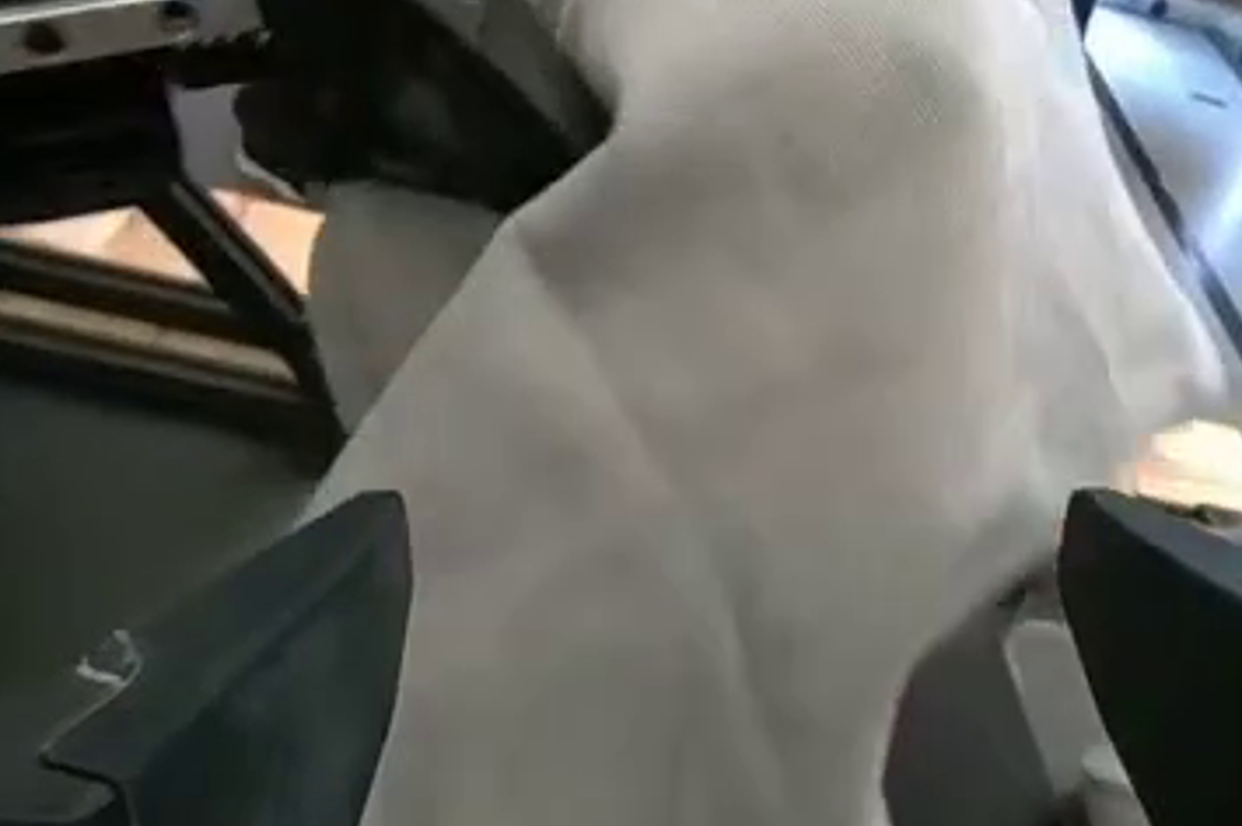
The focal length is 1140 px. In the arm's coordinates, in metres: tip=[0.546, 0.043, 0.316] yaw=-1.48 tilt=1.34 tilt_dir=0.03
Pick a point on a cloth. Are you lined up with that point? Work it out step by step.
Cloth: pixel (788, 358)
Where the gripper would land if it went straight down: below the picture
Error right in the picture ≈ 0.006 m
Error up in the picture ≈ 0.033 m
Picture right, in the arm's axes = (cos(yaw), sin(yaw)) = (cos(-1.48), sin(-1.48)) = (0.091, -0.996)
Picture up, in the arm's axes = (-sin(yaw), cos(yaw)) = (0.996, 0.091)
Move = error right × picture right + error up × picture up = 0.006 × (0.091, -0.996) + 0.033 × (0.996, 0.091) = (0.033, -0.003) m
New position = tip + move = (0.546, 0.043) + (0.033, -0.003) = (0.579, 0.040) m
Distance to move = √(0.033² + (-0.003)²) = 0.033 m
Lined up (within 0.02 m)? 0.033 ≥ 0.02, so no
